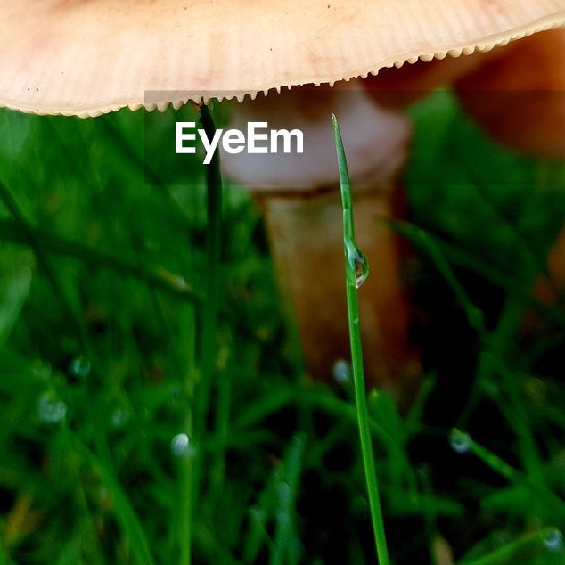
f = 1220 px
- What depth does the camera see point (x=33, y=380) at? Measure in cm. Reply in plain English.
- The distance from the camera to point (x=33, y=380) is 12.7 centimeters.
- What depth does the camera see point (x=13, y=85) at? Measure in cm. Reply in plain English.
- The distance from the camera to point (x=13, y=85) is 9.9 centimeters.
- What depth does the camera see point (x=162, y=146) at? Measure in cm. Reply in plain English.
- The distance from the camera to point (x=162, y=146) is 17.2 centimeters.
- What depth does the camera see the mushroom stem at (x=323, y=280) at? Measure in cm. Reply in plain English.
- The distance from the camera to the mushroom stem at (x=323, y=280) is 13.4 centimeters.
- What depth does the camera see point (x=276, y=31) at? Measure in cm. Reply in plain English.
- The distance from the camera to point (x=276, y=31) is 9.6 centimeters.
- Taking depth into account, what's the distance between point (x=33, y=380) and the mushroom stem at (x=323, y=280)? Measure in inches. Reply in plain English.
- The distance separating point (x=33, y=380) and the mushroom stem at (x=323, y=280) is roughly 1.3 inches.
